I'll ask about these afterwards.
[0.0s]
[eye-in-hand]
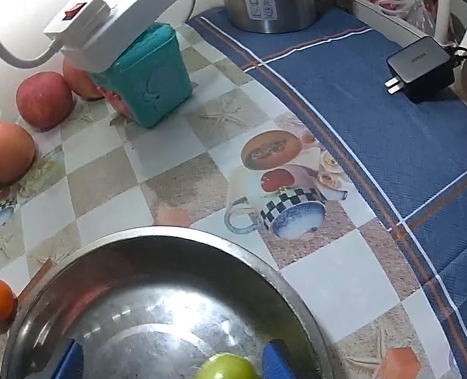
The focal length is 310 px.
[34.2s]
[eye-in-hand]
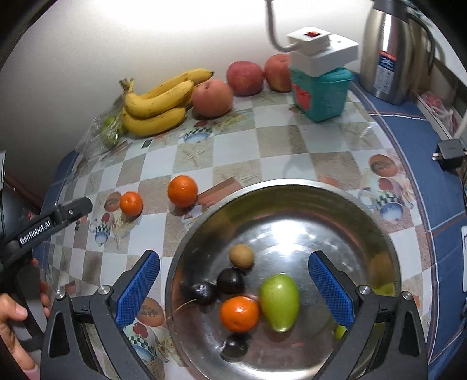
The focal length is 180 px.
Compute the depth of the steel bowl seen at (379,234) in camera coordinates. Depth: 129 mm.
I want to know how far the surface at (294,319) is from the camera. I'd say 125 mm.
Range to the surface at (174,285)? It's about 161 mm away.
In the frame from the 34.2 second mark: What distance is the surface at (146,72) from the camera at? Approximately 318 mm.
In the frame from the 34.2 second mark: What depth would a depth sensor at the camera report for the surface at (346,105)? The depth is 248 mm.
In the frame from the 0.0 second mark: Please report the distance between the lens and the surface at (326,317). Roughly 186 mm from the viewpoint.
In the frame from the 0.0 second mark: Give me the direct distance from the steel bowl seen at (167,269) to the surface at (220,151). Approximately 116 mm.
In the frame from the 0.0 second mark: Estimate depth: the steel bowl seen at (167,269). It's 209 mm away.
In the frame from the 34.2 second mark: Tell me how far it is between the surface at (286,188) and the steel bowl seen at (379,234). Somewhere around 111 mm.
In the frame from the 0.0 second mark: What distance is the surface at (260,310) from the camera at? Its depth is about 183 mm.
